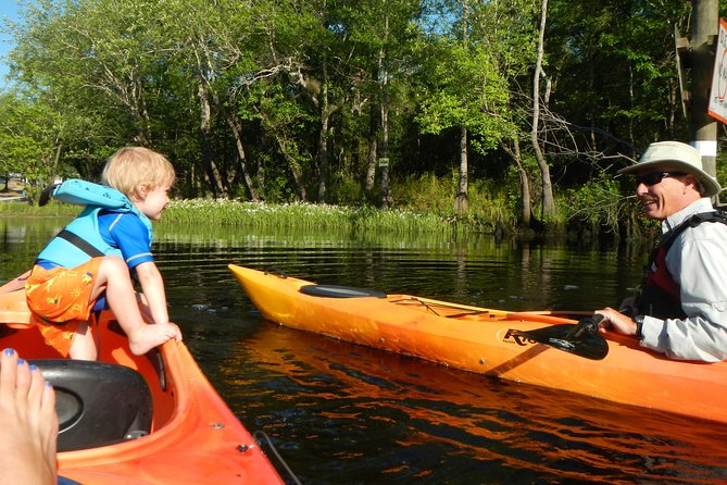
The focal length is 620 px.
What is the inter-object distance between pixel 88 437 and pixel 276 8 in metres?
23.4

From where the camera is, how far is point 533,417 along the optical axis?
12.2ft

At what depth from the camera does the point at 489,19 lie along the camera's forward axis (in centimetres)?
2011

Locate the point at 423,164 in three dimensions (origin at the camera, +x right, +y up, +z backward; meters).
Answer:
(2.72, 3.54, -28.03)

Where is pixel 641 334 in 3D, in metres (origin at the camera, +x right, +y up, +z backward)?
(1.66, -0.55, -3.67)

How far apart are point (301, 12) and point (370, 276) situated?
1855 centimetres

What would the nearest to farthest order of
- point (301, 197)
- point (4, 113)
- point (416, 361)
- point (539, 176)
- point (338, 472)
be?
point (338, 472)
point (416, 361)
point (539, 176)
point (301, 197)
point (4, 113)

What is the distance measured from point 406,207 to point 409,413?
19907mm

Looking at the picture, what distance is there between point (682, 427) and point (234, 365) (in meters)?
2.98

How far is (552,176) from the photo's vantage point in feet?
79.9

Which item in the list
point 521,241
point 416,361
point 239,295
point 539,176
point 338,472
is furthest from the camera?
point 539,176

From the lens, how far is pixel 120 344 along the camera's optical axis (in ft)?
11.8

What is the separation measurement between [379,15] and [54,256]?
20900 mm

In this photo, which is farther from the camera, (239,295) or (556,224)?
(556,224)

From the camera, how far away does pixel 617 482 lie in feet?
9.41

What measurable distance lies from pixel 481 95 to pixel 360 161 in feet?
34.7

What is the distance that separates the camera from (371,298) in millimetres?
5633

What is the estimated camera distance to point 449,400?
13.0 ft

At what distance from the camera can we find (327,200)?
27.3m

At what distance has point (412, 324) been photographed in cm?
498

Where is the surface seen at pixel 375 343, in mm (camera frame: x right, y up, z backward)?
(101, -851, -5207)

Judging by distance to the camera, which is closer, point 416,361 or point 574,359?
point 574,359
